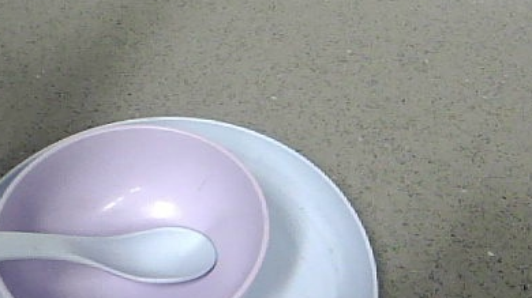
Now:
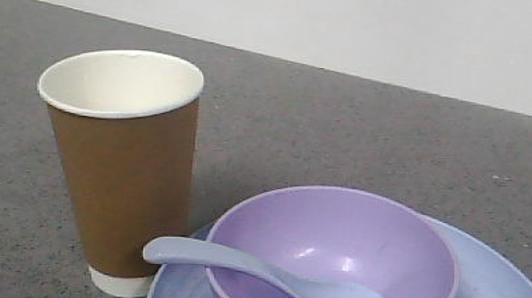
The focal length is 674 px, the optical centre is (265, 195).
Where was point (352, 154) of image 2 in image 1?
[185, 33]
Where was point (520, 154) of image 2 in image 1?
[366, 15]
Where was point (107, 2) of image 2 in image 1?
out of view
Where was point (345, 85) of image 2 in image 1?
out of view
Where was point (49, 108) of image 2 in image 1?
out of view
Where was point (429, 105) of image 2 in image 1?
out of view
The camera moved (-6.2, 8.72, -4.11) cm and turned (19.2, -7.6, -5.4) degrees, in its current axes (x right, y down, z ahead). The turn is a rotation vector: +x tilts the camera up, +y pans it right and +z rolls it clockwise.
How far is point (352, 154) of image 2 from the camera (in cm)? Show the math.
Match in image 1: (185, 33)
Lens distortion: small
Corrected for the turn = (185, 33) rotated by (-19.2, 7.6, 5.4) degrees = (281, 260)
Shift in y = 260 - 154 = 106 px
Pixels from centre = 260 - 195 = 65 px
Depth = (focal length * move down - pixels from centre * move ahead) / shift = (674 * 8.72 - 65 * (-4.11)) / 106 = (5877.28 - (-267.15)) / 106 = 6144.43 / 106 = 58.0 cm
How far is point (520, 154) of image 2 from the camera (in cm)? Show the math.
Match in image 1: (366, 15)
Lens distortion: small
Corrected for the turn = (366, 15) rotated by (-19.2, 7.6, 5.4) degrees = (462, 258)
Shift in y = 258 - 154 = 104 px
Pixels from centre = 258 - 195 = 63 px
Depth = (focal length * move down - pixels from centre * move ahead) / shift = (674 * 8.72 - 63 * (-4.11)) / 104 = (5877.28 - (-258.93)) / 104 = 6136.21 / 104 = 59.0 cm
